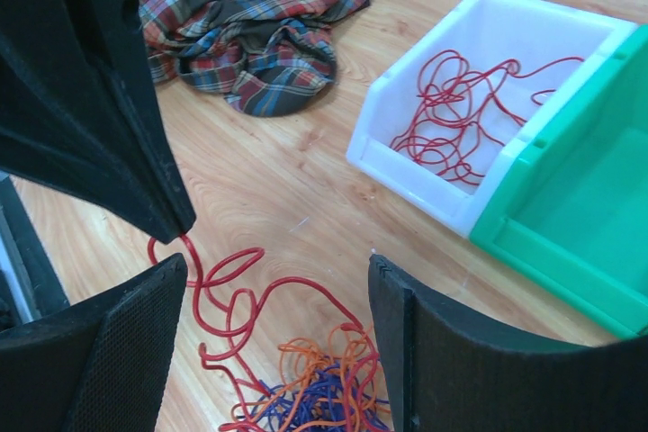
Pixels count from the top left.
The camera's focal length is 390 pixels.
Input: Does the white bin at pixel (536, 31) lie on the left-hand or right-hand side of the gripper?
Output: Right, judging by the image.
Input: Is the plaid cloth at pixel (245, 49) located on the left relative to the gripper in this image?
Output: Yes
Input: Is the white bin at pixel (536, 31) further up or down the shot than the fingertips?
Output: In the shot, the white bin at pixel (536, 31) appears further up.
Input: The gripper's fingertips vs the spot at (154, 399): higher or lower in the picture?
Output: In the picture, the gripper's fingertips appear higher than the spot at (154, 399).
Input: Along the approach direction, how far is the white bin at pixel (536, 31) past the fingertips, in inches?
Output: Close to 9.0 in.
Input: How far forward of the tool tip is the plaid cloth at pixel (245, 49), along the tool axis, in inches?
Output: 13.5 in ahead.
